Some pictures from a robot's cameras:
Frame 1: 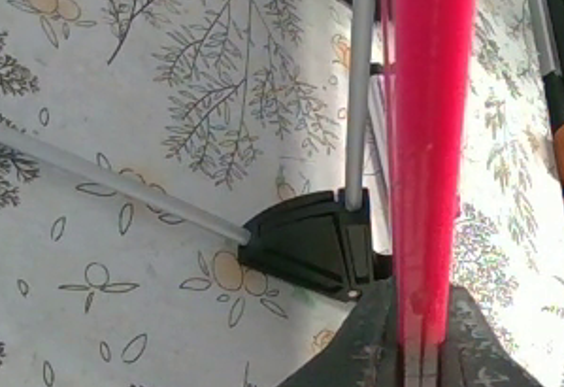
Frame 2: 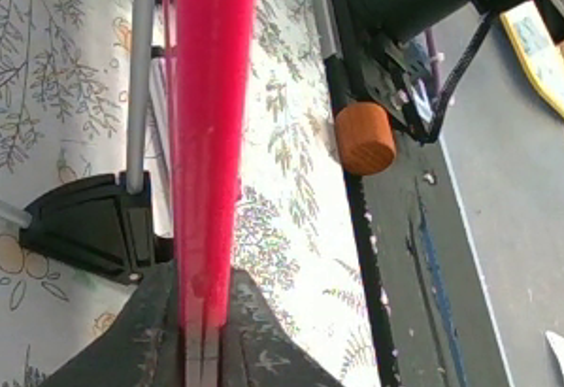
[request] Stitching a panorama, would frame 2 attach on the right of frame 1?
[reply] yes
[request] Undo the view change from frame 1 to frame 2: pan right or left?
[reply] left
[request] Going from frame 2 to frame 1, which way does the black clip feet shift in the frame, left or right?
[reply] right
